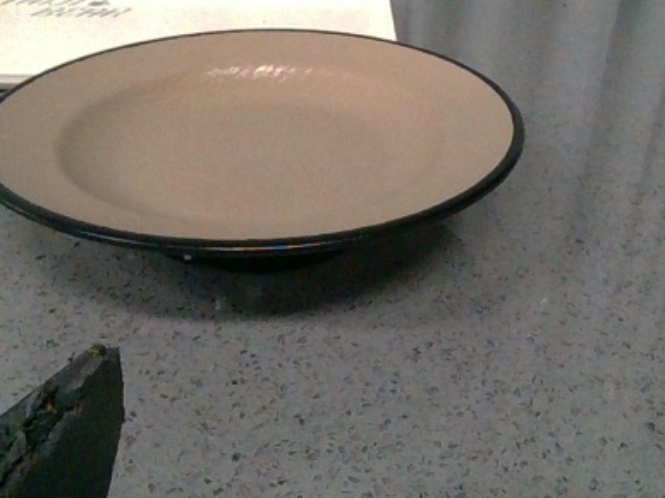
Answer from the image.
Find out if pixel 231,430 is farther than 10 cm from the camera yes
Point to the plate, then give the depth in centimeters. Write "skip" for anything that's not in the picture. 244,129, 33 cm
